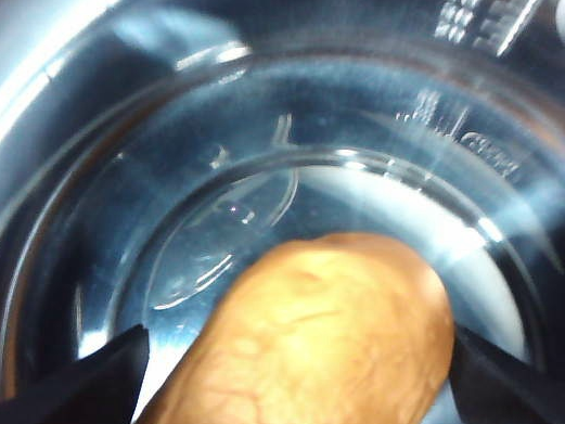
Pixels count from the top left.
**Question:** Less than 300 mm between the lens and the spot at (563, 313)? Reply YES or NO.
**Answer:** YES

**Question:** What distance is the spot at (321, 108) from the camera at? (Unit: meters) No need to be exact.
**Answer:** approximately 0.15 m

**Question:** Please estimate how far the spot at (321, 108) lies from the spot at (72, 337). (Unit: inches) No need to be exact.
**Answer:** approximately 4 in

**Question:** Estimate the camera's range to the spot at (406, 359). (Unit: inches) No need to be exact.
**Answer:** approximately 4 in

